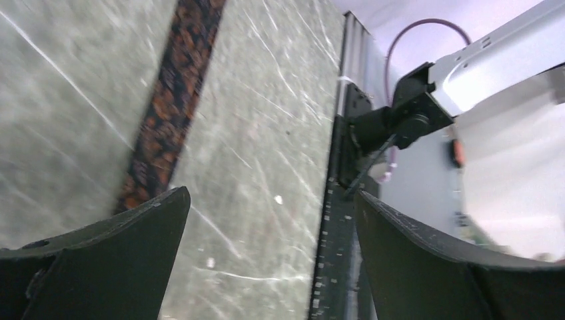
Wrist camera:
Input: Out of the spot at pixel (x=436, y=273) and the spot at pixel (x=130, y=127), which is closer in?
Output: spot at pixel (x=436, y=273)
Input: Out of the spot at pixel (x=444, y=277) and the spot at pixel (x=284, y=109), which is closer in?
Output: spot at pixel (x=444, y=277)
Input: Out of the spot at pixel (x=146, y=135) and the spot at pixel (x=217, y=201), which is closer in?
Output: spot at pixel (x=146, y=135)
